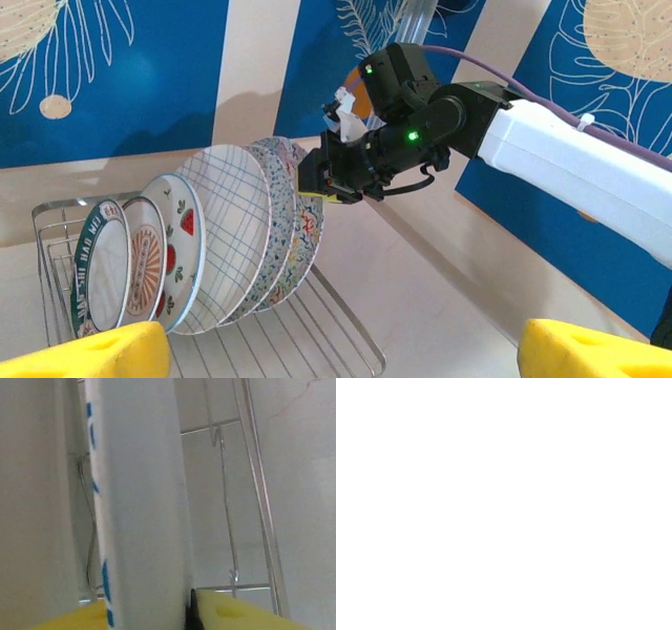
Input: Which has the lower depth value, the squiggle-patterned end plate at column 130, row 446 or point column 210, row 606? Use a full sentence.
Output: From the camera's viewpoint, the closer of the squiggle-patterned end plate at column 130, row 446 and point column 210, row 606 is the squiggle-patterned end plate at column 130, row 446.
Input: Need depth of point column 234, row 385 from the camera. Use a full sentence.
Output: The camera sees point column 234, row 385 at a depth of 0.293 m.
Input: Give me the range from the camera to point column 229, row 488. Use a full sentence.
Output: In this image, the depth of point column 229, row 488 is roughly 0.293 m.
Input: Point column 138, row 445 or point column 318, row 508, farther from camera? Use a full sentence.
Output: Comparing how far point column 138, row 445 and point column 318, row 508 are from the camera, the farther is point column 318, row 508.
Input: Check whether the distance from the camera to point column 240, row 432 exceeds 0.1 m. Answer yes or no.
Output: Yes
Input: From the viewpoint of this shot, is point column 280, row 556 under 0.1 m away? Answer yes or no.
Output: No
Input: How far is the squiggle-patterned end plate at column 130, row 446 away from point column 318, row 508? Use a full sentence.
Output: In the real scene, the squiggle-patterned end plate at column 130, row 446 and point column 318, row 508 are separated by 0.232 m, point to point.
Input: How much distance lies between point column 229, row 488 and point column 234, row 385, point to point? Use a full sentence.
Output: Going straight from point column 229, row 488 to point column 234, row 385 covers 0.076 m.
